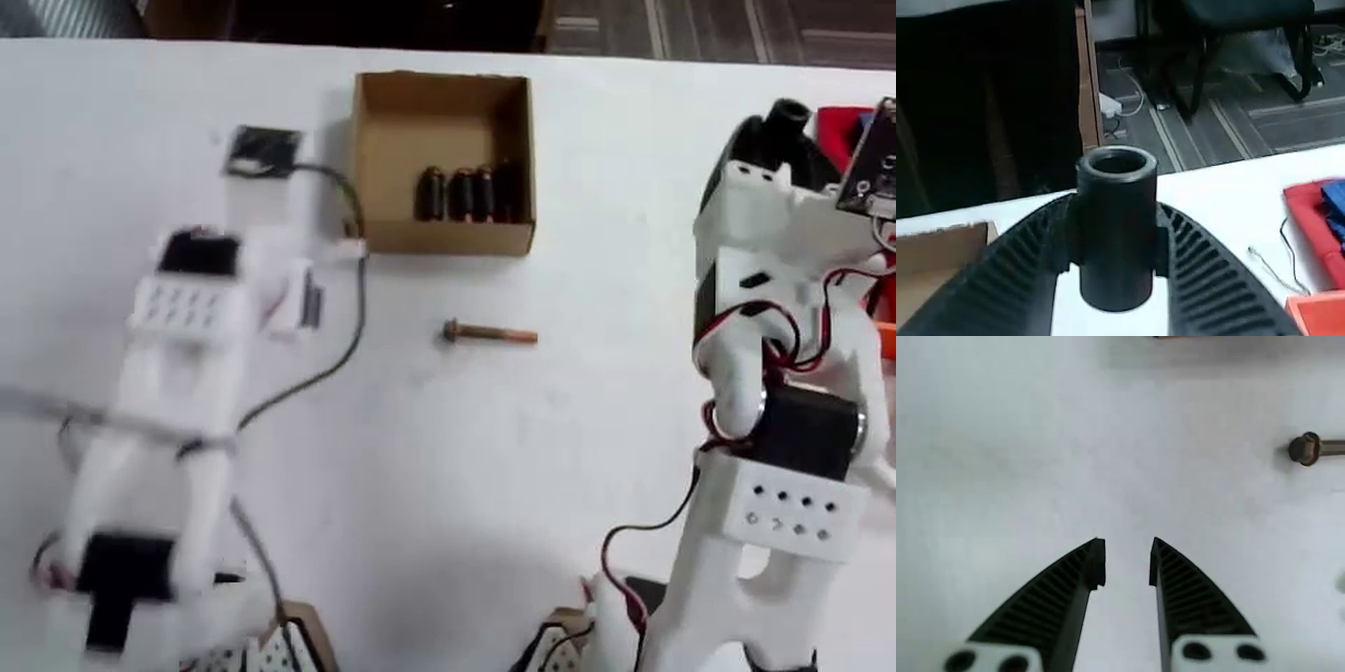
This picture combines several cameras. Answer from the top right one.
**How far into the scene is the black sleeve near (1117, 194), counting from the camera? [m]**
0.127 meters

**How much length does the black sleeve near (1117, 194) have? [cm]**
4.9 centimeters

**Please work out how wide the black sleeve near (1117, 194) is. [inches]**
0.9 inches

